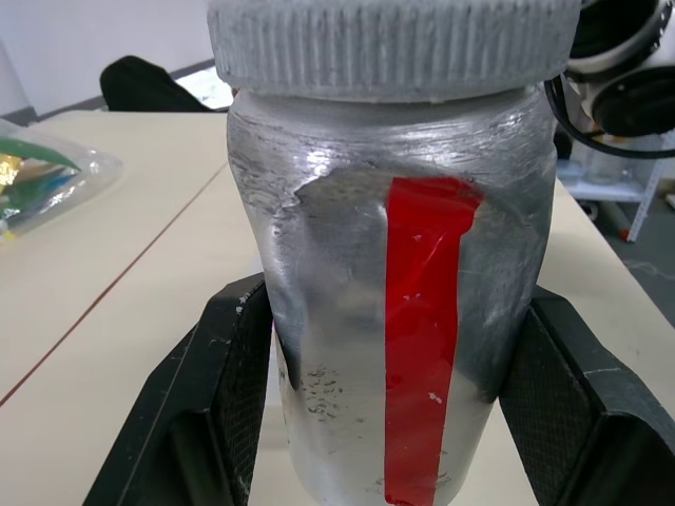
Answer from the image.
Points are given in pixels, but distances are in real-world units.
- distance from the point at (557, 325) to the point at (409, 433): 1.3 in
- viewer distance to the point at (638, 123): 10.0 in
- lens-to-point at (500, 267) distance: 2.5 in
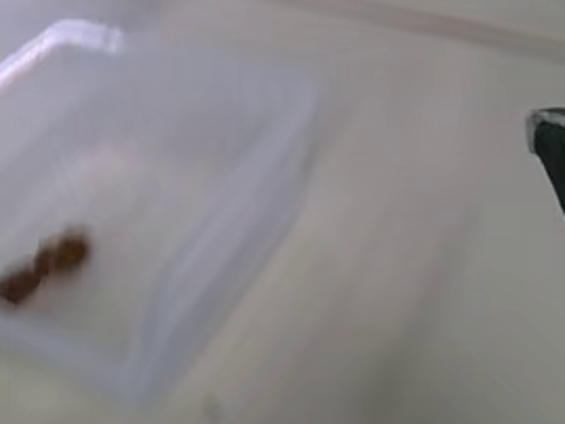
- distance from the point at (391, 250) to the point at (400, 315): 1.0 in
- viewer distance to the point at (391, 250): 9.7 in
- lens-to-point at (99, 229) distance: 9.5 in
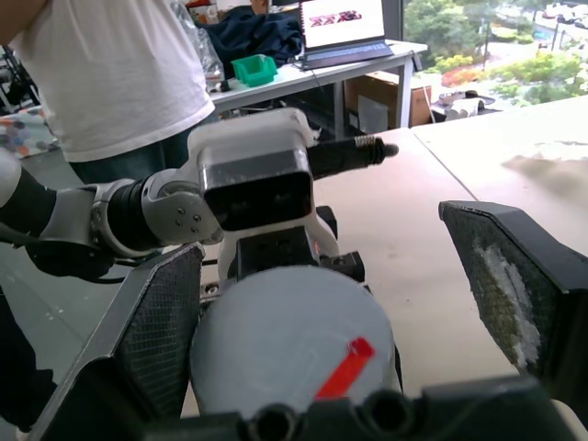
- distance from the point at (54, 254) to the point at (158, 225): 3.2 in
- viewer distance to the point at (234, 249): 6.2 in
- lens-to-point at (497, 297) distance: 3.0 in
